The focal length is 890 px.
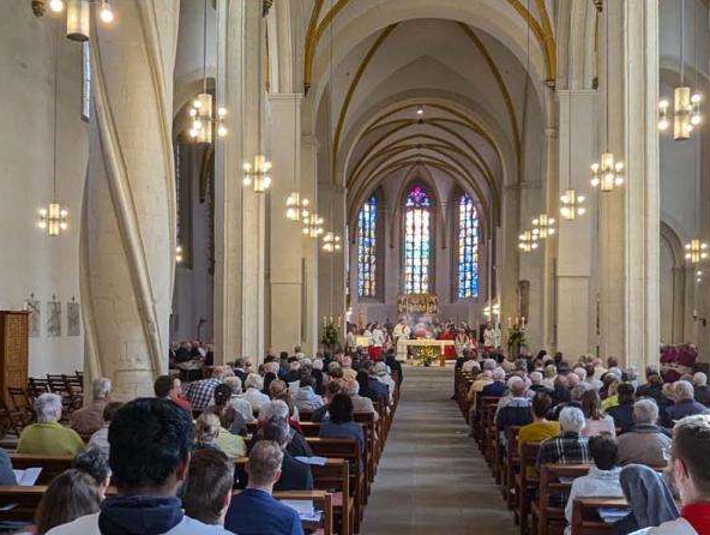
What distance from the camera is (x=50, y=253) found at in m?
18.4

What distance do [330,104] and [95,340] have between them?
2333 cm

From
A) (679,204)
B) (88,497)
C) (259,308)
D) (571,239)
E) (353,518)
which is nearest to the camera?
(88,497)

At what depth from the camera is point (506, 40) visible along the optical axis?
24.9 m

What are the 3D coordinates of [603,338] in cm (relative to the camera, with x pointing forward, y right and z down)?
(1634, 459, 133)

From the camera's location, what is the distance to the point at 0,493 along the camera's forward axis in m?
5.14

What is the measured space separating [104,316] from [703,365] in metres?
15.6

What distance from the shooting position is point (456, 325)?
148ft

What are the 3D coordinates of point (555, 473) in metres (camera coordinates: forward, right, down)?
(6.29, 1.44, 1.48)

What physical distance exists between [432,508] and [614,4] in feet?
35.4

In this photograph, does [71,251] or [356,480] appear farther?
[71,251]

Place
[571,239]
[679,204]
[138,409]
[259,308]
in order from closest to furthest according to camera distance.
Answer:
[138,409], [259,308], [571,239], [679,204]

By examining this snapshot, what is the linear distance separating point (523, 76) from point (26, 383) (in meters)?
20.5

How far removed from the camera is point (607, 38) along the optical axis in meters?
16.1

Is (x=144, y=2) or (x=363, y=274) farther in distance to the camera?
(x=363, y=274)

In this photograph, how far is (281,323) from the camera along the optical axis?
22.6m

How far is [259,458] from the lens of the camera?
433 centimetres

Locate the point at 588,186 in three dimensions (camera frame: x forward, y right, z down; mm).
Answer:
(20252, 5284, -1808)

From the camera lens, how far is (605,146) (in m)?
16.1

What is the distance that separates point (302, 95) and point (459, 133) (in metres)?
21.0

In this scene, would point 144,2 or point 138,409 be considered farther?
point 144,2

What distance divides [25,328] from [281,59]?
920 centimetres

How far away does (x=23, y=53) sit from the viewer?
17.1 m
